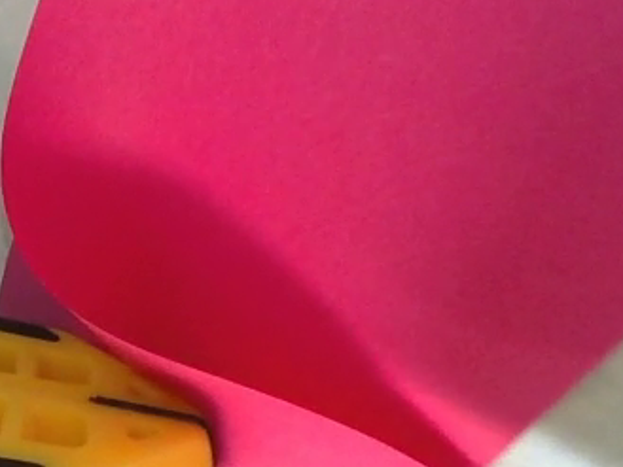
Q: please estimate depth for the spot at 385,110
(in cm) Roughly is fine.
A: About 10 centimetres.
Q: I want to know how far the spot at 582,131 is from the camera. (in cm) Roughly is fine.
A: About 9 centimetres.
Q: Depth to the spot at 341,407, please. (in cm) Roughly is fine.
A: About 12 centimetres.
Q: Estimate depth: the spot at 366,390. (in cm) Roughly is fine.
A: About 11 centimetres.
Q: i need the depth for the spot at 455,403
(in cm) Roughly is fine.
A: About 11 centimetres.
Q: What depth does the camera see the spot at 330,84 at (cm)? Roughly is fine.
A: About 10 centimetres.
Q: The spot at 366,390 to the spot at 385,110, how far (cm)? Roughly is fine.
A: About 4 centimetres.
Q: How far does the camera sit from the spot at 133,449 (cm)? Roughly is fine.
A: About 12 centimetres.
